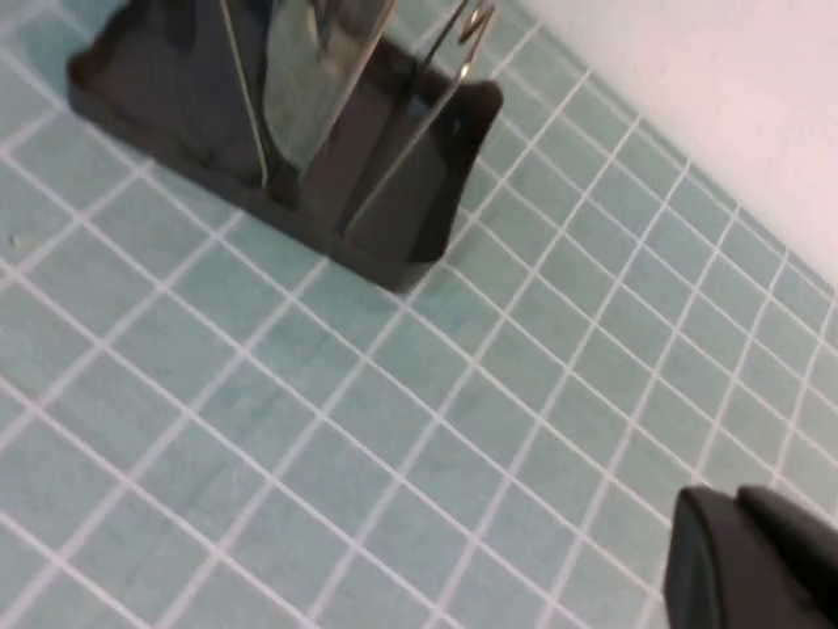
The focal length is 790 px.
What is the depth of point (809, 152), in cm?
53.5
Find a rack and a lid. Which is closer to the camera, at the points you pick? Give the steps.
Rack: at (393, 197), depth ≈ 45.0 cm
Lid: at (308, 64), depth ≈ 29.6 cm
Depths: 29.6 < 45.0
Closer: lid
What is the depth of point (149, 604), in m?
0.323
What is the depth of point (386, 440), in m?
0.393
